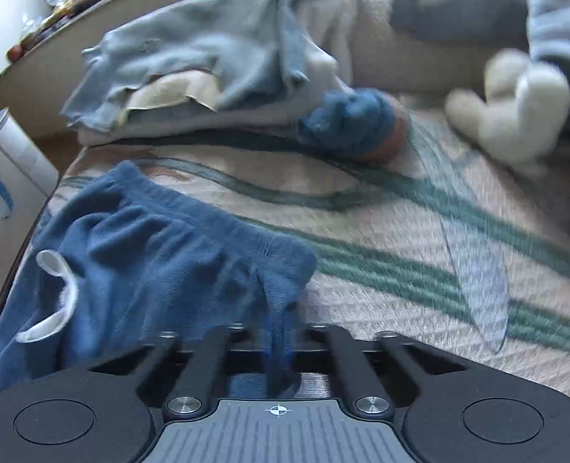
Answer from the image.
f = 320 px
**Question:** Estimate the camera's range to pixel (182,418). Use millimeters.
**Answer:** 53mm.

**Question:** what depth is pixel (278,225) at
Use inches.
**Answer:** 8.1in.

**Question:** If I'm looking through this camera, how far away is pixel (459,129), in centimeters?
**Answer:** 21.6cm.

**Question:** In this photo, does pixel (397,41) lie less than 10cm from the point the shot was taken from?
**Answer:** Nope.

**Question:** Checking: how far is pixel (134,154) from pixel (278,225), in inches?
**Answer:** 6.9in.

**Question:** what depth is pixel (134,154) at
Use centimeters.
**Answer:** 28.1cm.

